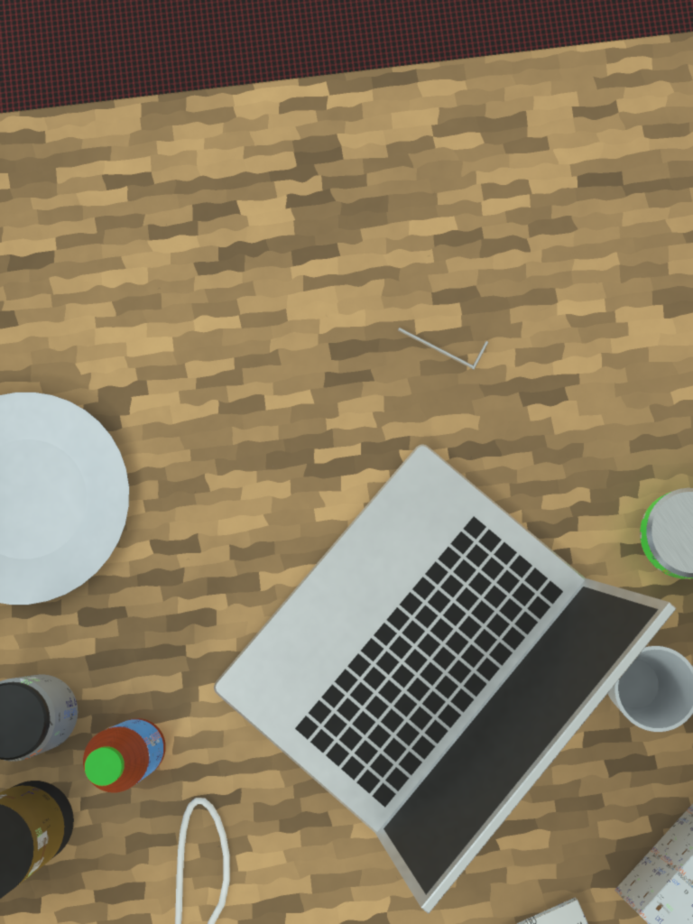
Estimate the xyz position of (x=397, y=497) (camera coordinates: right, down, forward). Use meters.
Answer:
(0.049, 0.034, 1.191)

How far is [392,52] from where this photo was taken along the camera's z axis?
2073 mm

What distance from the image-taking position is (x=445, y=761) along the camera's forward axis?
113.7cm

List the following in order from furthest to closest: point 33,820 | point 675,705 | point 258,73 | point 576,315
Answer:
point 258,73
point 576,315
point 675,705
point 33,820

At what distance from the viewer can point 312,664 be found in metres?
1.169

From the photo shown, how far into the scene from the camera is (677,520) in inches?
45.85

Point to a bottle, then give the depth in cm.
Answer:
[124, 754], 102.9 cm

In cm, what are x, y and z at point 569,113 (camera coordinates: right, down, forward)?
(22.7, -35.4, 125.5)

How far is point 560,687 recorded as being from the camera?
41.19 inches

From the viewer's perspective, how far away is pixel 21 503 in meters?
1.198

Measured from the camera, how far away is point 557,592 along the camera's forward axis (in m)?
1.177

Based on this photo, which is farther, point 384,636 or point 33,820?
point 384,636

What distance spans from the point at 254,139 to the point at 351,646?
517 millimetres

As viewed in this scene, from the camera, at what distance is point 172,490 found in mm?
1204

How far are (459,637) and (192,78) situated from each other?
1.260 m

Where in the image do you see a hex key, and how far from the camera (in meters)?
[445, 352], 1.219 meters

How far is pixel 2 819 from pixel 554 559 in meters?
0.547

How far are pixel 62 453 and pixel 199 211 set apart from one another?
0.911 feet

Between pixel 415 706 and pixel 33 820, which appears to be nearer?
pixel 33 820
